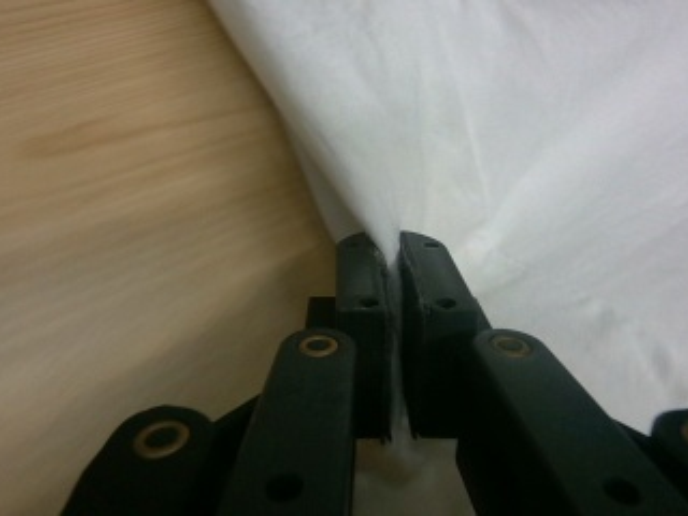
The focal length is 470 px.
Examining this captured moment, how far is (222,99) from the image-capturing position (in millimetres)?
133

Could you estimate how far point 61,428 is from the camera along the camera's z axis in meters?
0.092

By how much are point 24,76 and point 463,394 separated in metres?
0.134

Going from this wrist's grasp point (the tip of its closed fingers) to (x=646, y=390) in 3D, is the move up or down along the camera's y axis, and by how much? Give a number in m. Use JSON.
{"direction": "down", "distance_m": 0.023}

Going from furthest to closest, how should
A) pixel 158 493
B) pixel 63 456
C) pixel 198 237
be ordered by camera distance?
pixel 198 237 → pixel 63 456 → pixel 158 493

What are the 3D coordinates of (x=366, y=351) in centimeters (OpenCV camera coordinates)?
(0.4, 1.6, 7.8)

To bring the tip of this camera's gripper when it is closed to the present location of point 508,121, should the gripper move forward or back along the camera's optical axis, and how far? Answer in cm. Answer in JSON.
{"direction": "forward", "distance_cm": 2.8}

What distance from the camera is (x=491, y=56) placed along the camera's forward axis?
0.154 metres

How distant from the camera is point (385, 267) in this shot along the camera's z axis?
0.314ft

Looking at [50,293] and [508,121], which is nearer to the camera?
[50,293]

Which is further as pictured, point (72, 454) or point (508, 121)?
point (508, 121)

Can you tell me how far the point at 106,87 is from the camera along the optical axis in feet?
0.417

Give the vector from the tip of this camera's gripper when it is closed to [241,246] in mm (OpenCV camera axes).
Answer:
(-35, -10, 3)

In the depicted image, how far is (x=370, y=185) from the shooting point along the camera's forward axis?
4.39 inches

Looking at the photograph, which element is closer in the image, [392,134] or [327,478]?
[327,478]

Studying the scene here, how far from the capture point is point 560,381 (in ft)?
0.210

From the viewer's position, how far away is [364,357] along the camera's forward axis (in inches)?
3.09

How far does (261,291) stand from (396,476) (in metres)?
0.051

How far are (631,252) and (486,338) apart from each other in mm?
83

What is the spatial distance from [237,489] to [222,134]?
10.1 centimetres

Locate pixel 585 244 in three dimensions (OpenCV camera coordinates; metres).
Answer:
(0.066, -0.004, 0.128)

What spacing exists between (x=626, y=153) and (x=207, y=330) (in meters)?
0.140

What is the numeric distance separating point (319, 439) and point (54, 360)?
0.233ft

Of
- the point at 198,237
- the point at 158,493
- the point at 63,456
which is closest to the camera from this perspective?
the point at 158,493

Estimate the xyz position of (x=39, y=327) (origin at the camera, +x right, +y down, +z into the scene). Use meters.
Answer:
(-0.065, 0.015, 0.099)

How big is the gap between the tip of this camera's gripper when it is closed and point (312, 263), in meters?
0.019

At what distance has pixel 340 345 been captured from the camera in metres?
0.072
